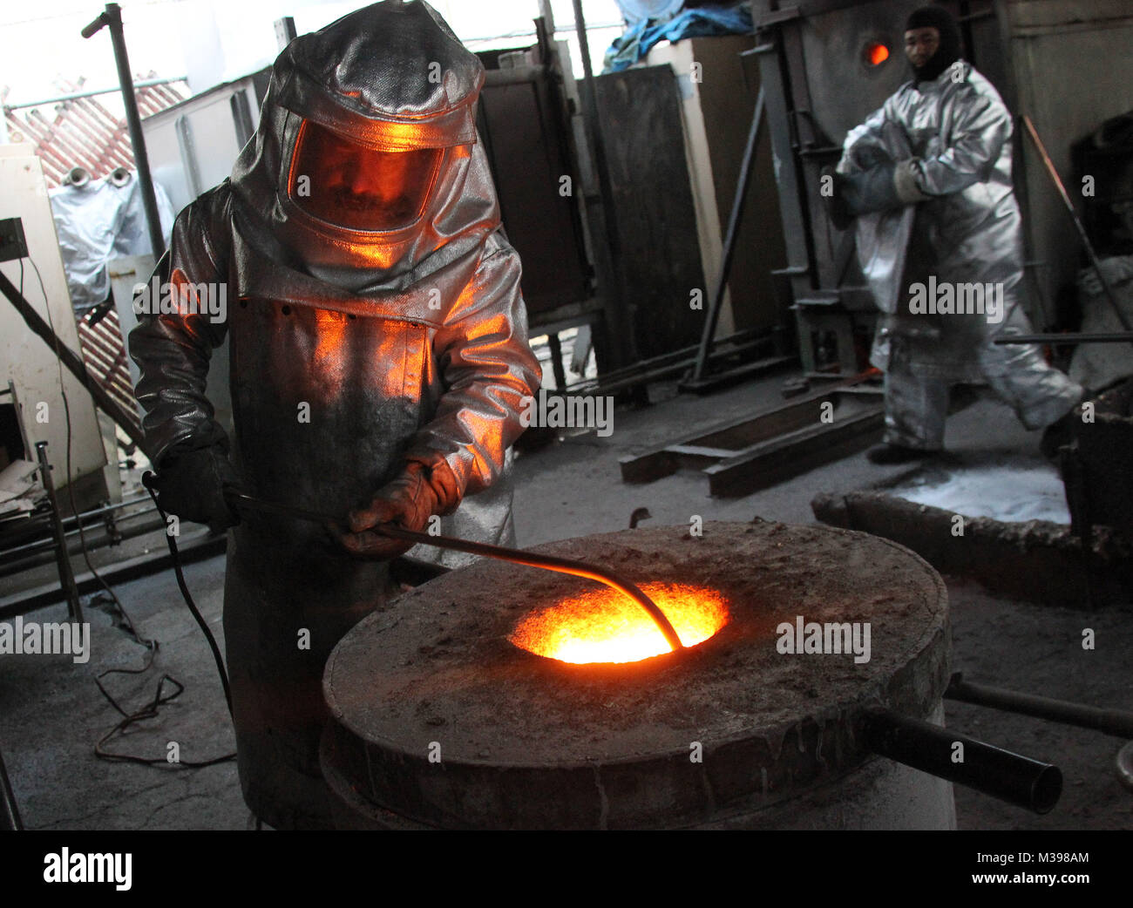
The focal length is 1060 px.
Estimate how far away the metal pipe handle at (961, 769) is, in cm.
122.9
